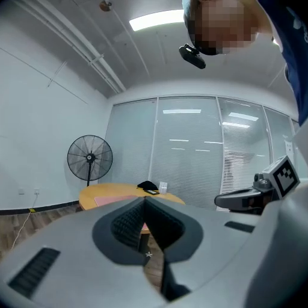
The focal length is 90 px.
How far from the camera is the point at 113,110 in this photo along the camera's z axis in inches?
69.69

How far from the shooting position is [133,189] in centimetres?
102.0

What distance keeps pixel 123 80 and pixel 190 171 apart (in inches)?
99.80

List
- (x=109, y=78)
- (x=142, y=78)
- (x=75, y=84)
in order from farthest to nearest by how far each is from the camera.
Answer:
(x=142, y=78) > (x=109, y=78) > (x=75, y=84)

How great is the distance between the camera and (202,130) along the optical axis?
51.34 inches

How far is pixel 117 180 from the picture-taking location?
1.48m

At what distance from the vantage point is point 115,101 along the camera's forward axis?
70.75 inches

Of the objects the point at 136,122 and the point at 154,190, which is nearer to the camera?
the point at 154,190

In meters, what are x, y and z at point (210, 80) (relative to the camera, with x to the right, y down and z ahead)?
(1.164, -1.430, 1.387)

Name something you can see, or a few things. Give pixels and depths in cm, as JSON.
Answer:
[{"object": "standing fan", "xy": [90, 157], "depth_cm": 125.2}]

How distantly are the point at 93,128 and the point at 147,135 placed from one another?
3.761 ft

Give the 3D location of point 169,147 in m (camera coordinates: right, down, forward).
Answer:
(0.234, -0.105, 1.379)

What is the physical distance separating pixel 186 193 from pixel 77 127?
6.865 feet

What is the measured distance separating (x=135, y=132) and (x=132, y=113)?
42.1 centimetres

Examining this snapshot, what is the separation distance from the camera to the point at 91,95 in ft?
4.71

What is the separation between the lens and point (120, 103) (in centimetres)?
175.1

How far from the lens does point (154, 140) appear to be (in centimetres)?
144.7

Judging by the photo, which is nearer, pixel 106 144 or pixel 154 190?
pixel 154 190
